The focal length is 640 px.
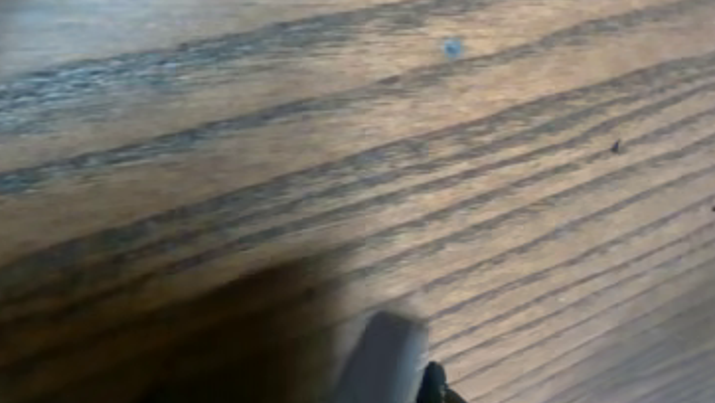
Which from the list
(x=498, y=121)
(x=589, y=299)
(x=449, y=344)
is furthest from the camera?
(x=589, y=299)

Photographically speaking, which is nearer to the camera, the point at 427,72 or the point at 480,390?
the point at 427,72

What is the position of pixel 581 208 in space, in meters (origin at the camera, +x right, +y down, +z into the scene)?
(0.045, 0.001, 0.135)

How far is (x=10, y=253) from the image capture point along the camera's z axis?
0.07 metres

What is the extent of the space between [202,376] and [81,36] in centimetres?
5.3

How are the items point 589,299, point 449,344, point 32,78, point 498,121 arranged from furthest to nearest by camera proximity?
point 589,299 > point 449,344 > point 498,121 > point 32,78

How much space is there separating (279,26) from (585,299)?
0.11 metres

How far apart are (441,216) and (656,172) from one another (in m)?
0.06

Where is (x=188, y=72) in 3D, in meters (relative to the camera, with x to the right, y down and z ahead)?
(-0.019, -0.015, 0.072)

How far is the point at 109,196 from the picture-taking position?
0.07 m

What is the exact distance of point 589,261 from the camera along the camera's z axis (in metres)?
0.15

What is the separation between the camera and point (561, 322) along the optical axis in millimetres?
153

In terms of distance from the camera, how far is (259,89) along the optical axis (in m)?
0.08

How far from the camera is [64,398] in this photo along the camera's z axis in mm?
82

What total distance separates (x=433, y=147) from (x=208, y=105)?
0.129 ft

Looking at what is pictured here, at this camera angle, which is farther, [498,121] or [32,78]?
[498,121]

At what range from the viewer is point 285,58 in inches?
3.10

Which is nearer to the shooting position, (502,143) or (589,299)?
(502,143)

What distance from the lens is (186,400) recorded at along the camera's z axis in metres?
0.10

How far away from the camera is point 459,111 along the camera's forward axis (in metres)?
0.10

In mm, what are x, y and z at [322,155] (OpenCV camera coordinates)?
(-5, -6, 89)

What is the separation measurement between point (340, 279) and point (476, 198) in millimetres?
29
